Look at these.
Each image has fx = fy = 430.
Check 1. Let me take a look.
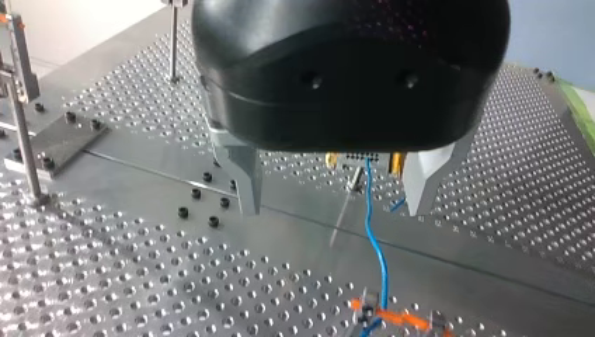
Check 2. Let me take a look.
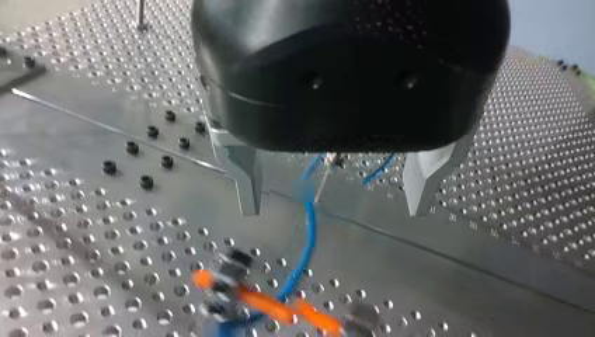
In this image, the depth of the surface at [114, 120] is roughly 38 centimetres.
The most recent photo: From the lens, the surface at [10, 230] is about 27 centimetres away.
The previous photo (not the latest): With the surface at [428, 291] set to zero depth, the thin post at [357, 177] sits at 9 centimetres.
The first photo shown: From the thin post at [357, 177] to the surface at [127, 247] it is 26 centimetres.
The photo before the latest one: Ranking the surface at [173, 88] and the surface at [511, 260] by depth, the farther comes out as the surface at [173, 88].
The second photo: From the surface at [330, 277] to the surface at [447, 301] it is 9 centimetres.
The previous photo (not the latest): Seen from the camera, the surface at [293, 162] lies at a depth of 52 centimetres.
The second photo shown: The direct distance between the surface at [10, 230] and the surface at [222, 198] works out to 14 centimetres.
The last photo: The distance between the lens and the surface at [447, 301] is 32 centimetres.
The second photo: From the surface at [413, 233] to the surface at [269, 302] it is 15 centimetres.
